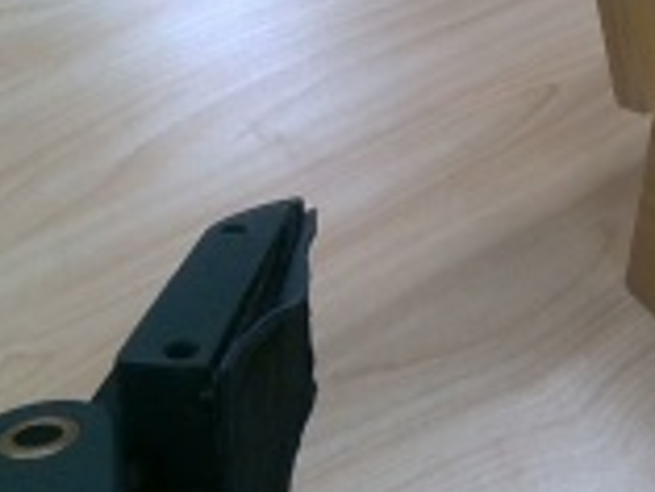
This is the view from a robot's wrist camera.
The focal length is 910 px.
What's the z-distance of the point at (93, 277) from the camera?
About 29.9 centimeters.

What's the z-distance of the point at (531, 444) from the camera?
About 23.9 centimeters.

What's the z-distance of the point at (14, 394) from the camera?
About 27.7 centimeters.

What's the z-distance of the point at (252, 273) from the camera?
About 8.6 centimeters.

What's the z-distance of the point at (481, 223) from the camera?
About 28.6 centimeters.

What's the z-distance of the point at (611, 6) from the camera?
About 20.0 centimeters.

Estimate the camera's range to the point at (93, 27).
About 37.8 centimeters.

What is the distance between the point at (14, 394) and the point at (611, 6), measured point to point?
About 19.8 centimeters.

